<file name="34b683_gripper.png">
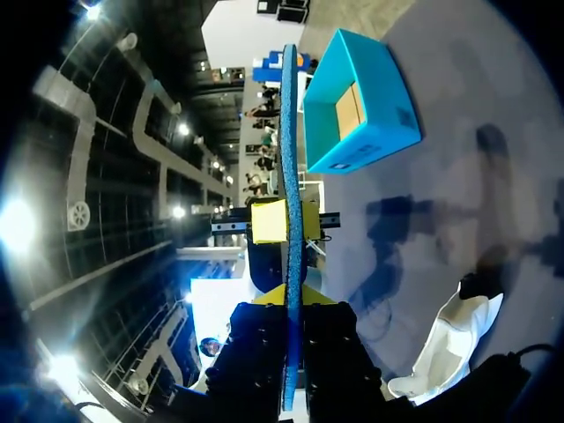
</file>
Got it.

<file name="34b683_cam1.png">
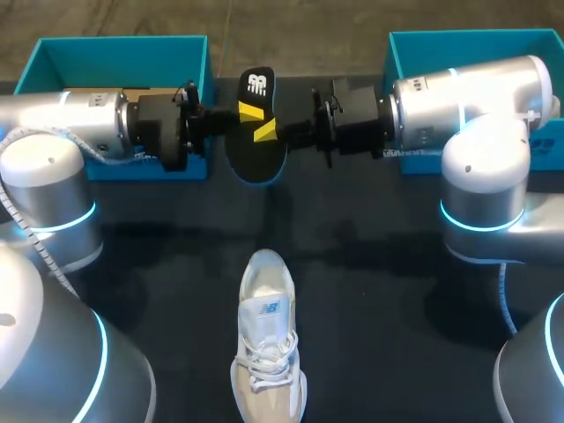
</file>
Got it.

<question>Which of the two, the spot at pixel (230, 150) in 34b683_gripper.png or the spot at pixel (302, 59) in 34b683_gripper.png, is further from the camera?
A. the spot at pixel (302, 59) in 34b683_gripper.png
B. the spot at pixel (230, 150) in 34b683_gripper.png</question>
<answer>B</answer>
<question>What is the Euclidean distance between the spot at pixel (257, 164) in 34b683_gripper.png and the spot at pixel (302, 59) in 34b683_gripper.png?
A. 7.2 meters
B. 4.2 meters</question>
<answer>B</answer>
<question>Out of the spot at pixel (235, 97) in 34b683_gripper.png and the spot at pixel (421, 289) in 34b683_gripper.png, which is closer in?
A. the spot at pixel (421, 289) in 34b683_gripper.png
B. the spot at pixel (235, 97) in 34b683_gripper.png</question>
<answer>A</answer>
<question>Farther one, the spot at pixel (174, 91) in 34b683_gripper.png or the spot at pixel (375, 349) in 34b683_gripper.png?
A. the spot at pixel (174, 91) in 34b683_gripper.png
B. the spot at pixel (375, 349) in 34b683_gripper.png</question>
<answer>A</answer>
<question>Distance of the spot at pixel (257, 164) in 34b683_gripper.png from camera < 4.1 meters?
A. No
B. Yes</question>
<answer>A</answer>
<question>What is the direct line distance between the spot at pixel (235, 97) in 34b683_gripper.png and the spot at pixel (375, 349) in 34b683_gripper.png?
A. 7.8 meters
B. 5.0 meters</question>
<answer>A</answer>
